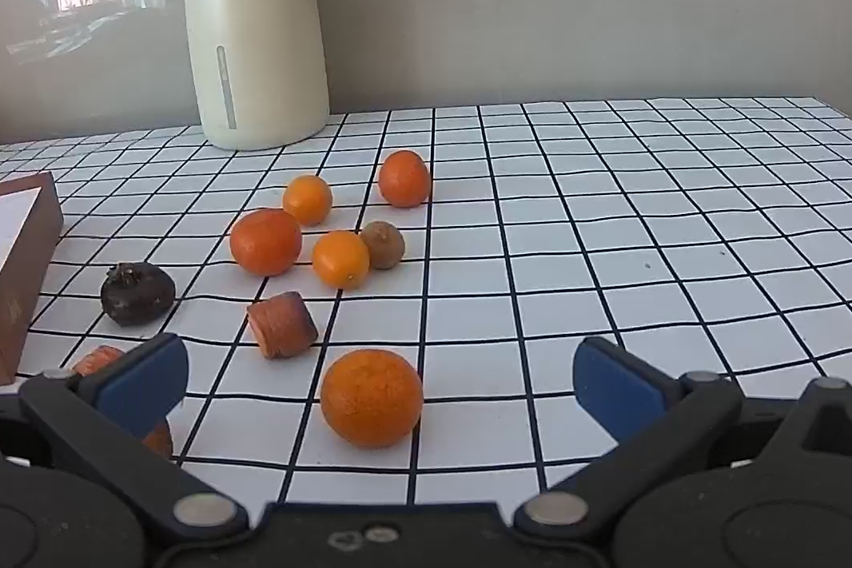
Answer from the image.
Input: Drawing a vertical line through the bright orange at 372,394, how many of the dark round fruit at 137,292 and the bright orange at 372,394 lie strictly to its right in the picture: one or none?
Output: none
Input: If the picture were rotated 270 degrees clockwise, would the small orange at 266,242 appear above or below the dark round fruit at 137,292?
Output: above
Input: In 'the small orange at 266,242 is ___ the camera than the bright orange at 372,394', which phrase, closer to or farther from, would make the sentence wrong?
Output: closer to
